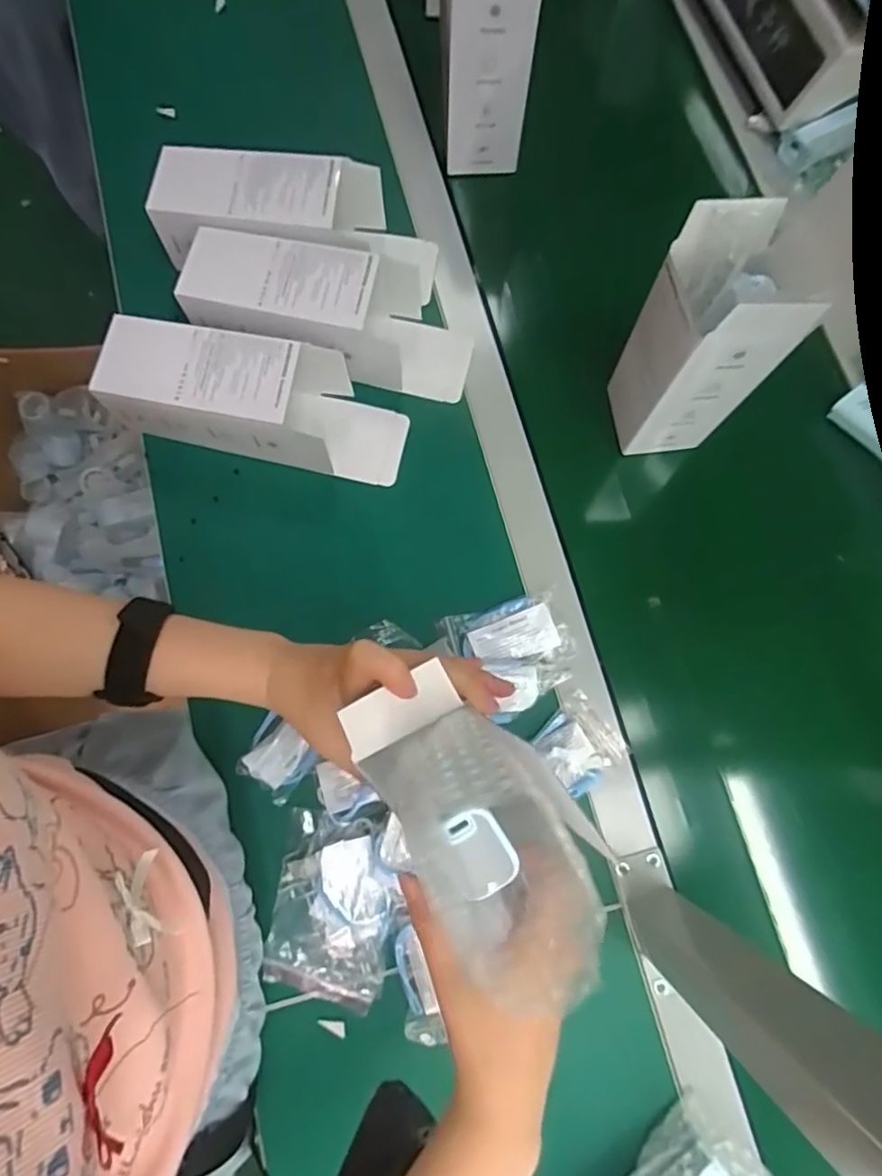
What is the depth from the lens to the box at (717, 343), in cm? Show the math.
Opposite edges: (778, 198), (649, 454)
True span across the view ~ 22.0 cm
Span in pixels = sqrt((778 - 649)**2 + (454 - 198)**2) = 287 px
Focal length ~ 610 px
Depth = focal length * true span / span in pixels = 610 * 22.0 / 287 = 46.8 cm
